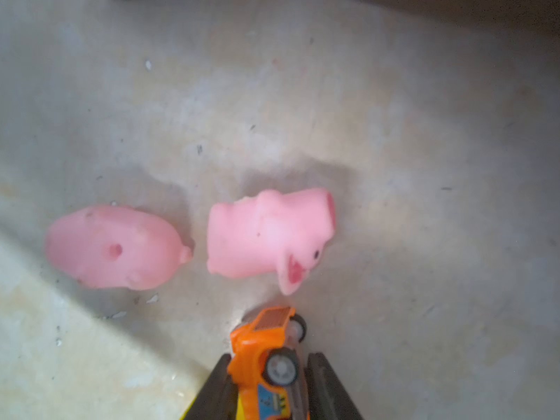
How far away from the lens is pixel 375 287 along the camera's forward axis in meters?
0.09

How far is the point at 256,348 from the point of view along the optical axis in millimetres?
75

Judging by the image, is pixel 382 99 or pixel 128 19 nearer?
pixel 382 99

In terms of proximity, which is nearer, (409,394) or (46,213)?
(409,394)

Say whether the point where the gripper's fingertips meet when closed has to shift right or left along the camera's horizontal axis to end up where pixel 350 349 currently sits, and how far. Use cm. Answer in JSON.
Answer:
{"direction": "right", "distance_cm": 2.6}

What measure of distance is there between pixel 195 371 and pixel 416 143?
13.1cm

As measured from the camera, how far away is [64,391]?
123mm

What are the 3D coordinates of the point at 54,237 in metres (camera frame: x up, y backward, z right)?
(-0.010, -0.089, -0.088)

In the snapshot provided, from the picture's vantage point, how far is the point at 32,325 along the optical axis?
0.13 m

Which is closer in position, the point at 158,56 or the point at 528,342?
the point at 528,342

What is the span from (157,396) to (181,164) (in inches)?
4.20

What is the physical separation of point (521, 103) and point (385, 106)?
43 mm

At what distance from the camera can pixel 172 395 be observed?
0.361ft

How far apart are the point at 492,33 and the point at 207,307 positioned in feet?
0.48

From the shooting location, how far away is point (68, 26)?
0.386ft

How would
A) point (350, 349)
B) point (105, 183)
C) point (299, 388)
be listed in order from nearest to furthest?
point (299, 388), point (350, 349), point (105, 183)

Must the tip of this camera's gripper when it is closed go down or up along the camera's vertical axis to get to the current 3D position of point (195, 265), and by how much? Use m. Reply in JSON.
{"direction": "up", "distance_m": 0.030}

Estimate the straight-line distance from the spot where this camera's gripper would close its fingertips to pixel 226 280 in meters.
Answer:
0.04

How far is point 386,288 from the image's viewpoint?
9.1 centimetres

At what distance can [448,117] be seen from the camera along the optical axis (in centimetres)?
8.7

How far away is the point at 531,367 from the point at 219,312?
0.12 m

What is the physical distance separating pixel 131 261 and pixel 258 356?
58 millimetres

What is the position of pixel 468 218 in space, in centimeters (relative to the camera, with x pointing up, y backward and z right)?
(-0.3, -8.6, 6.7)

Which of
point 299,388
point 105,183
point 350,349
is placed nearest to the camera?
point 299,388

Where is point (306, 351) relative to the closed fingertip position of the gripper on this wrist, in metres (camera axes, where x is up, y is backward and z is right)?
(-0.002, -0.005, 0.009)

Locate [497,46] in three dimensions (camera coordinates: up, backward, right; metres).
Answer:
(0.052, -0.084, 0.074)

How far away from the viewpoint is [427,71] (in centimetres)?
8.8
